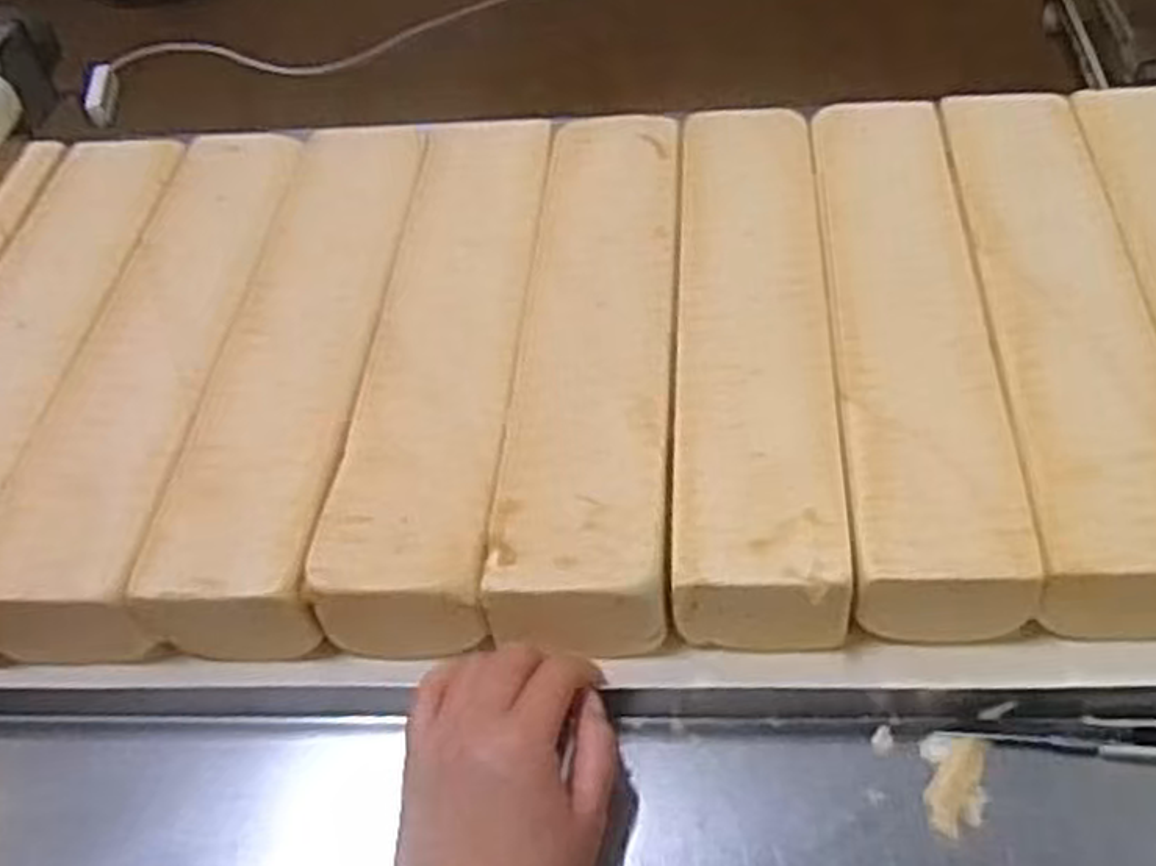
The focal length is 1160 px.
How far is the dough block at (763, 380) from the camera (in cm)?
61.1
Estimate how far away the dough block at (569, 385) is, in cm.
61.2
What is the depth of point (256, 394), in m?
0.600
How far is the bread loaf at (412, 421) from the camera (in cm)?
62.0
